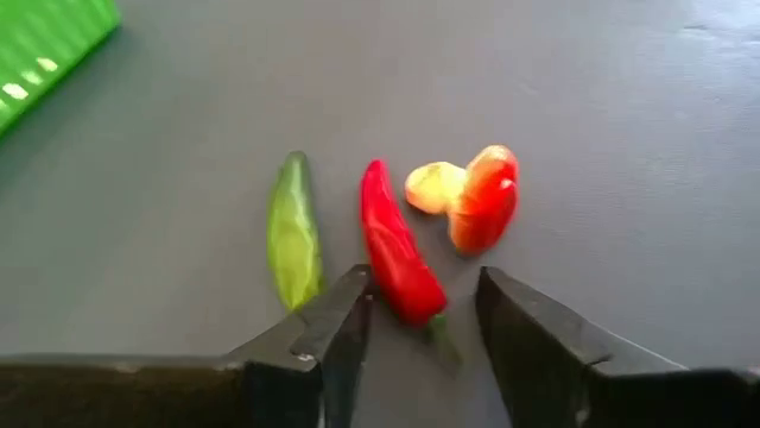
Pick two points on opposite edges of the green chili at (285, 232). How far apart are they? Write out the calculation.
Actual size ~ 1.4 cm
Opposite edges: (266, 234), (318, 229)
Size in the image = sqrt((318 - 266)**2 + (234 - 229)**2) = 52 px
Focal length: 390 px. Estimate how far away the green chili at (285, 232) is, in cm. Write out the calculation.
Depth = focal length * actual size / size in the image = 390 * 1.4 / 52 = 10.5 cm
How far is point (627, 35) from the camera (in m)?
0.15
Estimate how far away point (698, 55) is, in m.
0.14
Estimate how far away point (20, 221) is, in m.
0.11
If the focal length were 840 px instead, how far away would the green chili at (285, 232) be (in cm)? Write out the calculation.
Depth = focal length * actual size / size in the image = 840 * 1.4 / 52 = 22.6 cm
